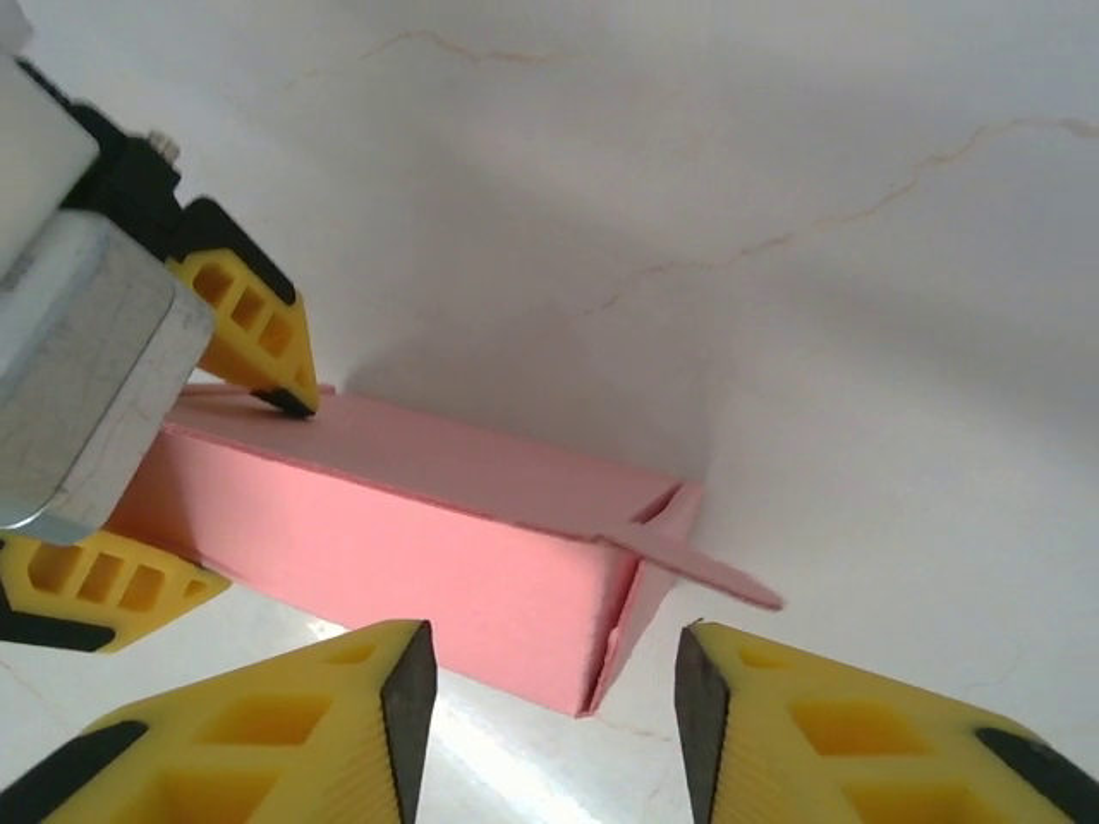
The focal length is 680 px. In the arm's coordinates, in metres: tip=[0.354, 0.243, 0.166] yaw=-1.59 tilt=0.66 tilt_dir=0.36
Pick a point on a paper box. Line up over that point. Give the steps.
Paper box: pixel (364, 514)
Going straight down, the gripper lands at: (615, 607)
Offset right in the image: about -0.058 m
Offset up in the image: about 0.018 m
Image right, in the arm's axes = (cos(yaw), sin(yaw)) = (cos(-1.59), sin(-1.59)) = (-0.019, -1.000)
Image up, in the arm's axes = (-sin(yaw), cos(yaw)) = (1.000, -0.019)
Move = offset right * image right + offset up * image up = -0.058 * (-0.019, -1.000) + 0.018 * (1.000, -0.019) = (0.019, 0.058) m
Goal = tip + move = (0.354, 0.243) + (0.019, 0.058) = (0.373, 0.301) m
Length of the move = sqrt(0.019^2 + 0.058^2) = 0.061 m
Lined up to begin with (within 0.02 m)? 0.061 >= 0.02, so no
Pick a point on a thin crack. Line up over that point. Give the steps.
Thin crack: pixel (959, 153)
Going straight down, the gripper lands at: (615, 607)
Offset right in the image: about 0.099 m
Offset up in the image: about 0.139 m
Image right, in the arm's axes = (cos(yaw), sin(yaw)) = (cos(-1.59), sin(-1.59)) = (-0.019, -1.000)
Image up, in the arm's axes = (-sin(yaw), cos(yaw)) = (1.000, -0.019)
Move = offset right * image right + offset up * image up = 0.099 * (-0.019, -1.000) + 0.139 * (1.000, -0.019) = (0.137, -0.102) m
Goal = tip + move = (0.354, 0.243) + (0.137, -0.102) = (0.491, 0.141) m
Length of the move = sqrt(0.137^2 + (-0.102)^2) = 0.171 m
Lined up to begin with (within 0.02 m)? 0.171 >= 0.02, so no
